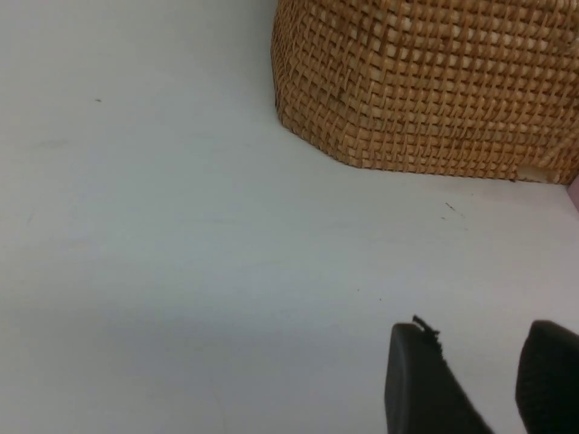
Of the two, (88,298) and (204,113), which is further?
(204,113)

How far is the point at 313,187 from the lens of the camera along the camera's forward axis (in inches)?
12.50

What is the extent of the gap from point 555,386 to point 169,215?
0.680 ft

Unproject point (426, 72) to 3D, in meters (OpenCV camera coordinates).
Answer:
(0.072, -0.077, 0.295)

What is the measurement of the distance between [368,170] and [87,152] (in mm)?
166

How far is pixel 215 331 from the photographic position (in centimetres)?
23.5

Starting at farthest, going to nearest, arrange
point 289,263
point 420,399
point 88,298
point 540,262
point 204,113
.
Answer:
1. point 204,113
2. point 540,262
3. point 289,263
4. point 88,298
5. point 420,399

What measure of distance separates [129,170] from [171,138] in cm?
3.8

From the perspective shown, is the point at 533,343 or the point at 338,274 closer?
the point at 533,343

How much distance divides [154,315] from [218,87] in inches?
7.51

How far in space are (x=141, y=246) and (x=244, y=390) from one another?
8.7 centimetres

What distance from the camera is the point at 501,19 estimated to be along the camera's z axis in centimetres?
28.1

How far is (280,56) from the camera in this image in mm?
363

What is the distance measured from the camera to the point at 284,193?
30.8 cm

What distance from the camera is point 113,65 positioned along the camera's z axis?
0.363 metres

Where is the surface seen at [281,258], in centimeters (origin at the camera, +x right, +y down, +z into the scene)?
(-0.4, 2.1, 27.3)

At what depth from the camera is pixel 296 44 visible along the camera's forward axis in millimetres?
325

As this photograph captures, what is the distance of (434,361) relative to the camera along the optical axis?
0.097 m

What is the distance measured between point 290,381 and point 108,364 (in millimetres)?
74

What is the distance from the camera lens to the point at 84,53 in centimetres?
36.5

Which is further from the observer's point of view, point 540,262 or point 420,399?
point 540,262

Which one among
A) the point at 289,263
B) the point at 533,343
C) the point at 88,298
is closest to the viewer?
the point at 533,343

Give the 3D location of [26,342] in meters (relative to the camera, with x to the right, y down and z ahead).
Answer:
(-0.105, 0.050, 0.213)
